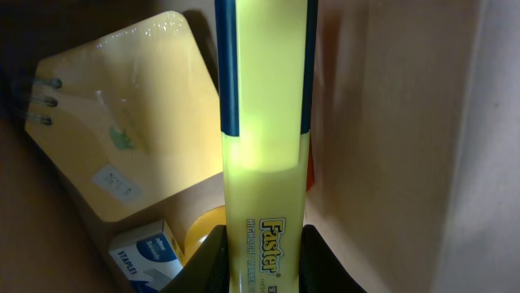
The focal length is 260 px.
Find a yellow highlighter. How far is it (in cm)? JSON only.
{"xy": [266, 28], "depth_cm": 5.5}
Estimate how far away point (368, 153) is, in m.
0.097
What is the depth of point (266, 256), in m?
0.078
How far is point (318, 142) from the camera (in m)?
0.135
